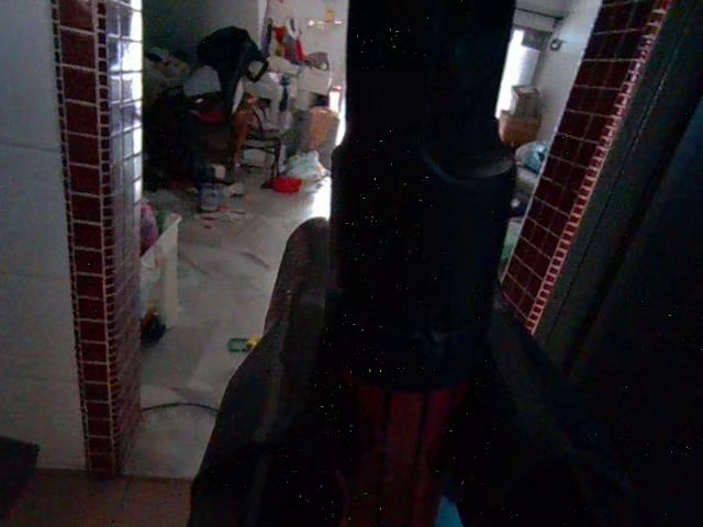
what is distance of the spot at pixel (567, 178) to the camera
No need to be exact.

approximately 0.91 m

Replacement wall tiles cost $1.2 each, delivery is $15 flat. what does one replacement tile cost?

$1.2 each

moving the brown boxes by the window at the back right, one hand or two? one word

Two

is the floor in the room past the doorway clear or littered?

littered with stuff

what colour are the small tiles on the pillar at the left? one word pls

Red

